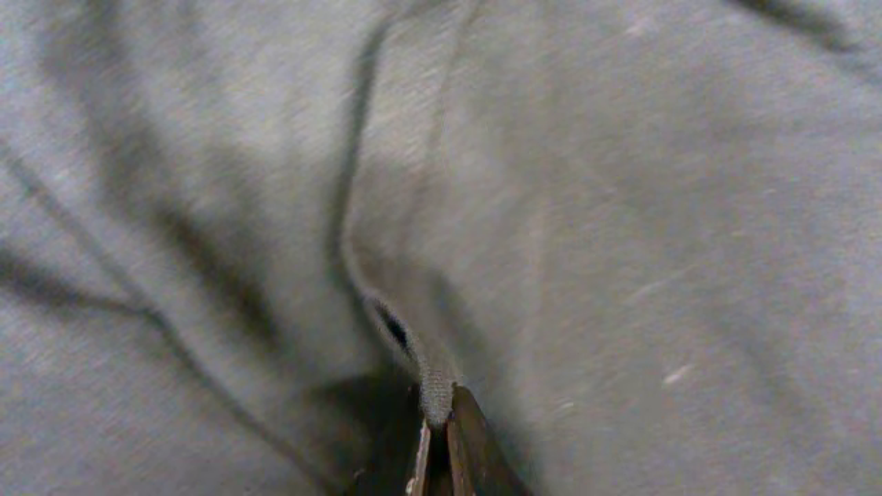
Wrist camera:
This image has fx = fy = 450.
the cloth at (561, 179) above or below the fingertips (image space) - above
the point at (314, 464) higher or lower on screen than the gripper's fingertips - lower
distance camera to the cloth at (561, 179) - 12.3 cm
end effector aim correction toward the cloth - right: 3.4 cm, up: 3.7 cm
